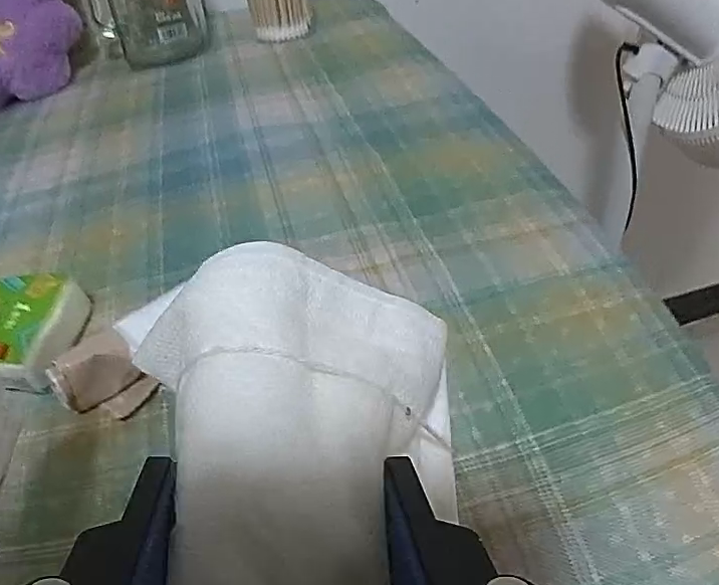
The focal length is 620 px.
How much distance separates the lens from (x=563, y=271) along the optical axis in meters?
0.260

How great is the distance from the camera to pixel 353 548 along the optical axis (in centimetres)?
10.2

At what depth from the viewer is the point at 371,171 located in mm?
331

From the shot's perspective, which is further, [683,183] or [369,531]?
[683,183]

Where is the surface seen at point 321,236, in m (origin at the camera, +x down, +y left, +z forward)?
(-0.026, 0.018, 0.291)

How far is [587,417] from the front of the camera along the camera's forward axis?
0.204 metres

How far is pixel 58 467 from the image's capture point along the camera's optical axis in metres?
0.202

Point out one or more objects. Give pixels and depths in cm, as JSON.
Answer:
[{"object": "folded white towel", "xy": [292, 392], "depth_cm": 11.7}]

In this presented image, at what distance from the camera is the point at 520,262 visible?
266 mm

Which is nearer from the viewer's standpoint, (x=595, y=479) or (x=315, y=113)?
(x=595, y=479)

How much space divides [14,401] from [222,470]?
16.9cm

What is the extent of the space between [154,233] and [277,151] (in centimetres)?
9.3

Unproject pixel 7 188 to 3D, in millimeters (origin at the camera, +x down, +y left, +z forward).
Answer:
(-73, 235, 366)

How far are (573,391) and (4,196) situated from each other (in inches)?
14.11

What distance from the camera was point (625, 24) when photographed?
0.708 meters

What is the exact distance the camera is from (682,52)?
547 millimetres

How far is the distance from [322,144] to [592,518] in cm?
25.9

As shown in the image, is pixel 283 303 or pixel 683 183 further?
pixel 683 183
